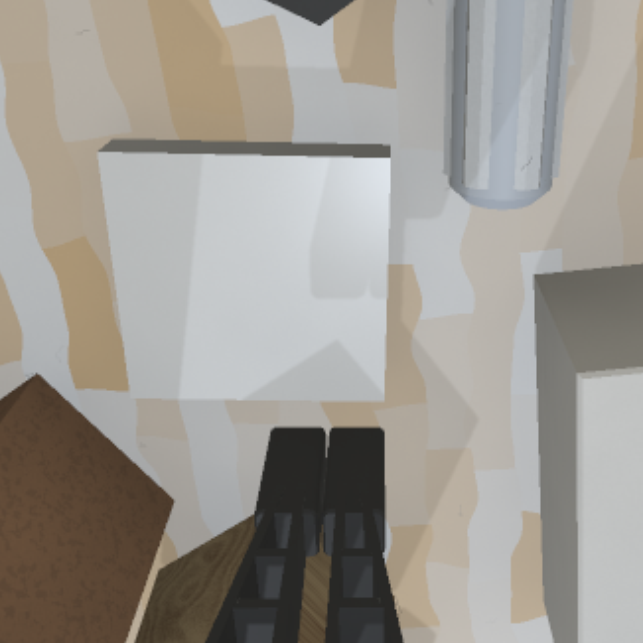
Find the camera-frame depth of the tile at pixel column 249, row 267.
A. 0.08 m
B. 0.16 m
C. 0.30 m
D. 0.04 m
B
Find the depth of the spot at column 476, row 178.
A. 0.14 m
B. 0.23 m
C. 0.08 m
A
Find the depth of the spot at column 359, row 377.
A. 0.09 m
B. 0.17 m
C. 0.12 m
B
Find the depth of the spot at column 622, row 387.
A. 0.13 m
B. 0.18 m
A
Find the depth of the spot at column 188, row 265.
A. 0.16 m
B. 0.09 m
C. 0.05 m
A
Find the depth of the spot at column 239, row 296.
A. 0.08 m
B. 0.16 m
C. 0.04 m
B
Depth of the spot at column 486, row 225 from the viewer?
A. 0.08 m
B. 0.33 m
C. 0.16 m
C
